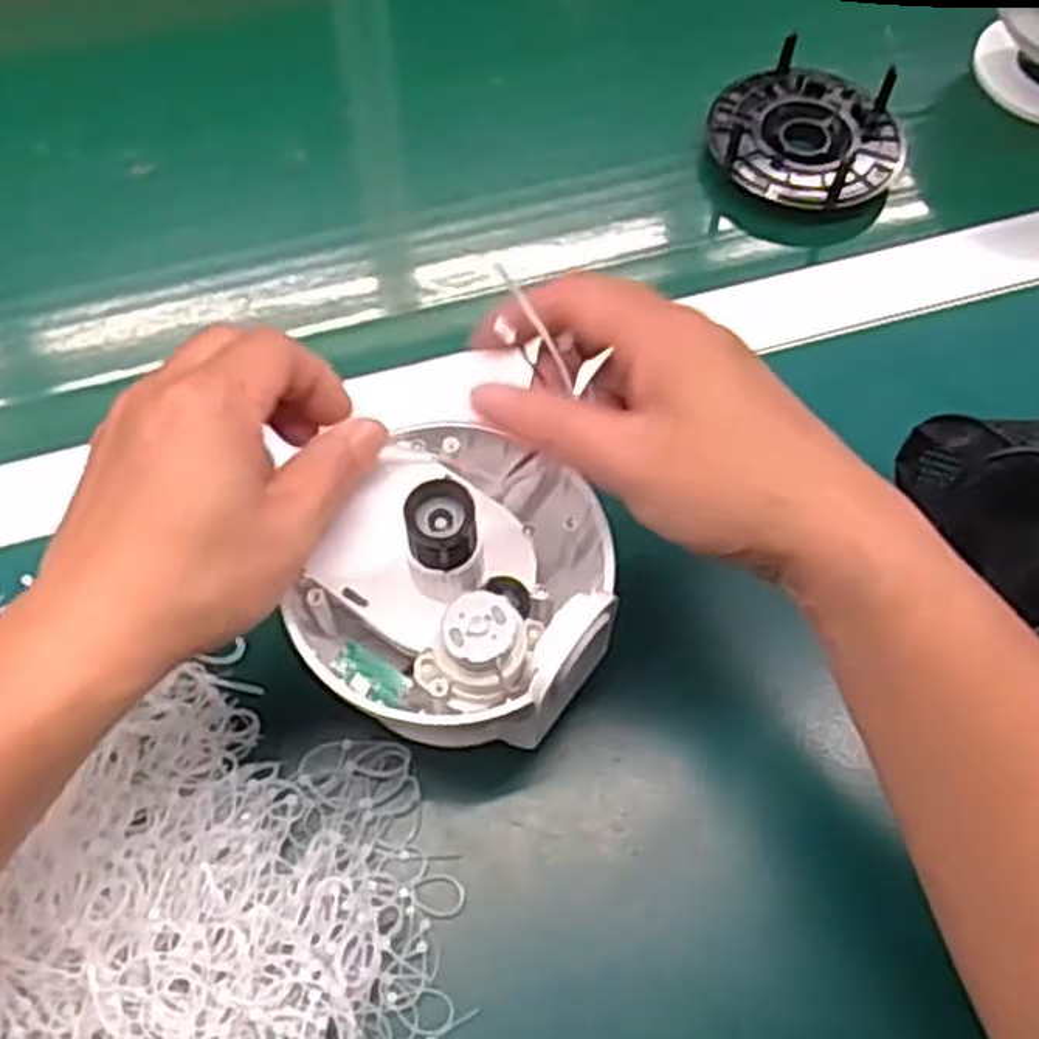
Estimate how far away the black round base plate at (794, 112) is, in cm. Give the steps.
Opposite edges: (704, 134), (904, 135)
Real size: about 10.5 cm
Size in pixels = sqrt((904 - 704)^2 + (135 - 134)^2) = 200 px
Focal length: about 1050 px
Depth = focal length * real size / size in pixels = 1050 * 10.5 / 200 = 55.1 cm
